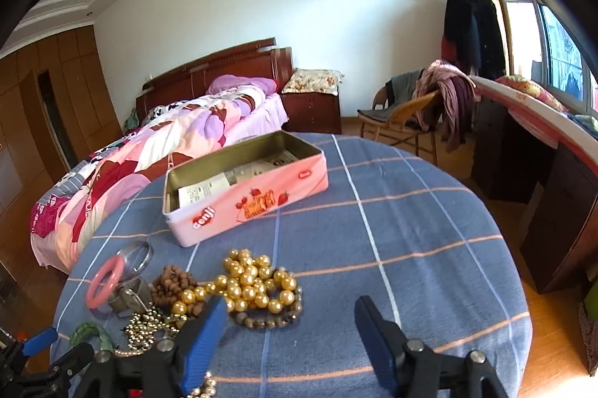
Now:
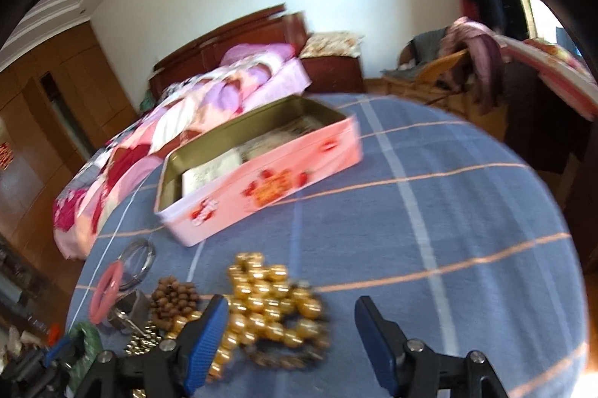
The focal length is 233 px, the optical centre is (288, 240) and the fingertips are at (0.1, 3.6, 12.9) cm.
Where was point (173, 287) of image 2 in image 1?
[176, 273]
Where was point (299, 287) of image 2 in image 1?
[280, 270]
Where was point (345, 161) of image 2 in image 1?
[317, 187]
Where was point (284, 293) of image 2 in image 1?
[268, 275]
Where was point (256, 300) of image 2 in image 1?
[248, 278]
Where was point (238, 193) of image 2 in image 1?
[232, 205]
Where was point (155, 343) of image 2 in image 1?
[156, 321]
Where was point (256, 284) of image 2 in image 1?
[247, 267]
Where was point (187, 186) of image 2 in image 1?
[182, 200]
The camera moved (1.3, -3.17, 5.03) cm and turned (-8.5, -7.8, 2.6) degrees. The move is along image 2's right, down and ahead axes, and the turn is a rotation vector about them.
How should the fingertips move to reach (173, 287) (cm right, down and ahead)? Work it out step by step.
In image 1: (176, 273)
Lens distortion: noticeable, but triangulation still works here
With the camera's turn undone = (176, 273) rotated by (8.5, 7.8, -2.6) degrees = (215, 241)
Shift in y = 241 − 287 = -46 px
Pixels from centre = 241 − 240 = 1 px
Depth = (focal length × move down − pixels from centre × move ahead) / shift = (233 × (-3.17) − 1 × 5.03) / (-46) = (-738.61 − 5.03) / (-46) = -743.64 / (-46) = 16.2 cm
Right of the camera ≈ -8.9 cm
Down from the camera ≈ 3.6 cm
From the fingertips = (right, down, depth) − fingertips = (-8.9, 3.6, 16.2) − (0.1, 3.6, 12.9) = (-9.0, 0.0, 3.3) cm
If I closed now, would that point be between the fingertips? no
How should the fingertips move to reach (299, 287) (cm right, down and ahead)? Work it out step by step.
In image 1: (280, 270)
Lens distortion: small
With the camera's turn undone = (280, 270) rotated by (8.5, 7.8, -2.6) degrees = (312, 235)
Shift in y = 235 − 287 = -52 px
Pixels from centre = 235 − 240 = -5 px
Depth = (focal length × move down − pixels from centre × move ahead) / shift = (233 × (-3.17) − (-5) × 5.03) / (-52) = (-738.61 − (-25.15)) / (-52) = -713.46 / (-52) = 13.7 cm
Right of the camera = (x − centre x) × depth / focal length = (299 − 288) × 13.7 / 233 = 0.6 cm
Down from the camera = (y − centre y) × depth / focal length = (287 − 240) × 13.7 / 233 = 2.8 cm
From the fingertips = (right, down, depth) − fingertips = (0.6, 2.8, 13.7) − (0.1, 3.6, 12.9) = (0.5, -0.8, 0.8) cm
If I closed now, would that point be between the fingertips? maybe
